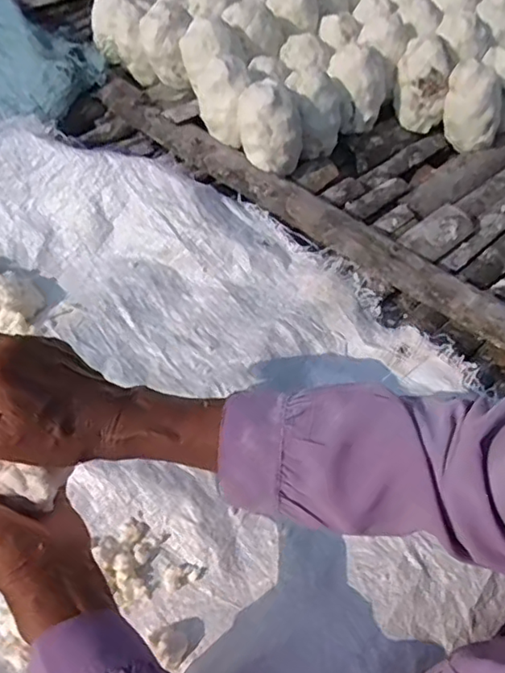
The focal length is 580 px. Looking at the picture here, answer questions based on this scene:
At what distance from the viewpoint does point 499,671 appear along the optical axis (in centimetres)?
23.7

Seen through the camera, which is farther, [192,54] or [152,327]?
[192,54]

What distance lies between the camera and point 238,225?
73.9 centimetres

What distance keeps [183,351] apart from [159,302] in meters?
0.084

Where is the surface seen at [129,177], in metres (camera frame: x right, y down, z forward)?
(-0.144, -0.183, 0.753)

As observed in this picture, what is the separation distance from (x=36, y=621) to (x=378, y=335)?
0.426 meters

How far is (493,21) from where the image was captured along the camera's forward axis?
863mm

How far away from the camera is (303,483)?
35.7 cm

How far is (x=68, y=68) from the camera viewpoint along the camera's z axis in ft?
3.060

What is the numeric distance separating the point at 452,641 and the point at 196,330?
42.4 centimetres

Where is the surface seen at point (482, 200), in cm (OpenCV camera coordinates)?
(30.7, -17.6, 78.7)

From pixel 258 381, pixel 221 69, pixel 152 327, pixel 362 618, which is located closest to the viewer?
pixel 362 618

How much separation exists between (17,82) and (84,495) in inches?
25.61

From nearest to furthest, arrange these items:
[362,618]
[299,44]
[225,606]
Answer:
[362,618] → [225,606] → [299,44]

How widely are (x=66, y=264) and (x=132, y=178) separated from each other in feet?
0.444

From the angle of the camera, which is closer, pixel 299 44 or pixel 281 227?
pixel 281 227

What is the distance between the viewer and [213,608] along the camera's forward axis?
1.598ft

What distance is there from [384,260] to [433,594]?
375 mm

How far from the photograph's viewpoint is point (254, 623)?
44.9 centimetres

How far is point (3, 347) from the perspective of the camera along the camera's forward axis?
1.209 feet

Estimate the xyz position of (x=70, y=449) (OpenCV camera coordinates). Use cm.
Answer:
(-10.9, 7.0, 35.6)

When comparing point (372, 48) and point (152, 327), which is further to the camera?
point (372, 48)

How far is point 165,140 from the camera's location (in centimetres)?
86.9
